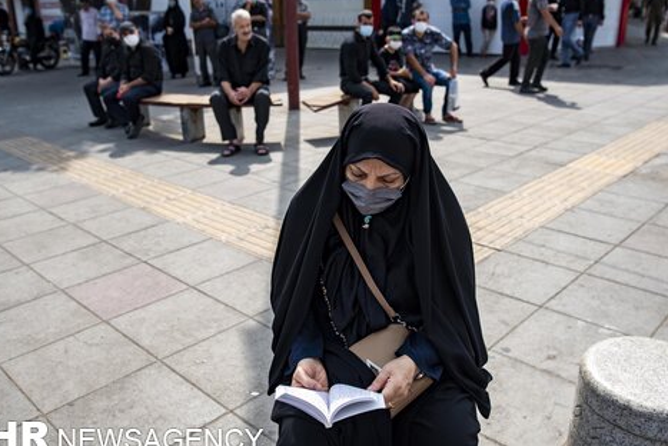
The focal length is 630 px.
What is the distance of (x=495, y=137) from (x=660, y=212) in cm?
314

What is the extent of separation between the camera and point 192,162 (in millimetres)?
7866

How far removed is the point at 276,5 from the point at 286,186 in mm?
17798

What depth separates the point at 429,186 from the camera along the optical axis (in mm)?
2268

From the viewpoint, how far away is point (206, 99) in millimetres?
8487

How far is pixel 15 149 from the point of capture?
8.71 m

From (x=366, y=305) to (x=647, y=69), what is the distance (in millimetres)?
15401

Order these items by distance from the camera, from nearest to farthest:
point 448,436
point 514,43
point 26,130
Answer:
point 448,436, point 26,130, point 514,43

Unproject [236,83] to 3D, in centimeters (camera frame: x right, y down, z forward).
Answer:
(-127, -181, 821)

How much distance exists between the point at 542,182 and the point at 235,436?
15.6 feet

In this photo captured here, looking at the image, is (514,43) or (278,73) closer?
(514,43)

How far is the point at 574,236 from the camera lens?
207 inches

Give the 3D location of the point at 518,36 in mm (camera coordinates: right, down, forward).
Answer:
(3563, -3605, 12175)

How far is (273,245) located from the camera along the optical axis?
524 cm

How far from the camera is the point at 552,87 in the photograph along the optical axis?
41.9 feet

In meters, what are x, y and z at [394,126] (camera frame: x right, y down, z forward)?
(0.21, -0.34, 2.20)

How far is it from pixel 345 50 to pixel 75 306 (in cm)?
542

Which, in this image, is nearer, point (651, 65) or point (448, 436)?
point (448, 436)

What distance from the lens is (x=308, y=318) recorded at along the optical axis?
242 centimetres

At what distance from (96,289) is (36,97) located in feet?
33.8

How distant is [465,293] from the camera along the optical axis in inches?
92.0

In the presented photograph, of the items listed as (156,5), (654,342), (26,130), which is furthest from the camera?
(156,5)

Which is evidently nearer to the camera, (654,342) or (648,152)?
(654,342)
